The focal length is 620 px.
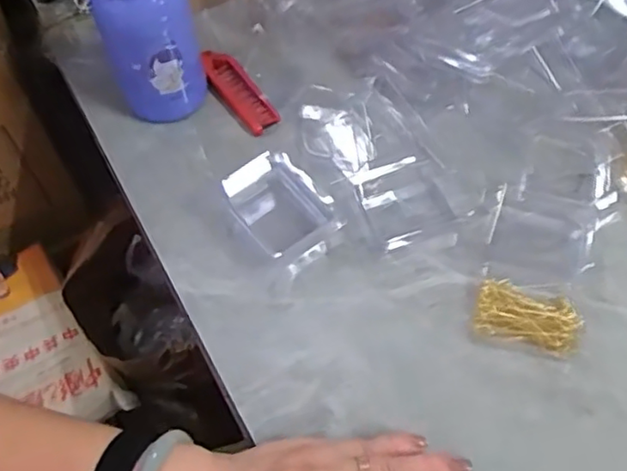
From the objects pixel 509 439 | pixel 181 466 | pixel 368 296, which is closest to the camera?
pixel 181 466

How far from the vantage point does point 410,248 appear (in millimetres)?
482

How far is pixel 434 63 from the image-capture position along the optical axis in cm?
54.2

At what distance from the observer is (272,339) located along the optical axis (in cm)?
44.7

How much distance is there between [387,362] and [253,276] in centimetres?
12.0

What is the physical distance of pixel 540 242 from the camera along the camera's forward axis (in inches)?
18.75

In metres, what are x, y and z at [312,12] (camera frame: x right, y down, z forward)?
(-0.001, -0.216, 0.600)

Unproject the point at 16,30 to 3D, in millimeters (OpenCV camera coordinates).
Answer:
(-570, -393, 1188)

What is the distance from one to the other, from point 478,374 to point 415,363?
0.043 metres

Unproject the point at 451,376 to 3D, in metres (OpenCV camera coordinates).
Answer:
(0.095, 0.096, 0.425)

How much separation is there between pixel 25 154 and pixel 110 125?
261mm

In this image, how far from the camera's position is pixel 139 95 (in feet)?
1.736

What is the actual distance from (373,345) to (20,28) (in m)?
1.091

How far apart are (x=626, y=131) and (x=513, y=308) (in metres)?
0.208

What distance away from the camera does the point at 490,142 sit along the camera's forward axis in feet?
1.746

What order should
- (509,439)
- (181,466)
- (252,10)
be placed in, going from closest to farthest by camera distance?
(181,466)
(509,439)
(252,10)

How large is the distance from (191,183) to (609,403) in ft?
1.138

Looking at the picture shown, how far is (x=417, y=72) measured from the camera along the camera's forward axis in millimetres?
544

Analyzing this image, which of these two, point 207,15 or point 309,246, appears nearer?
point 309,246

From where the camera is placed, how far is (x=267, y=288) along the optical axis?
468mm

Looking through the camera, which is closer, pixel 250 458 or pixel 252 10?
pixel 250 458

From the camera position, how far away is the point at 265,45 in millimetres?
606

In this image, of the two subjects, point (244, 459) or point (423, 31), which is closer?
point (244, 459)
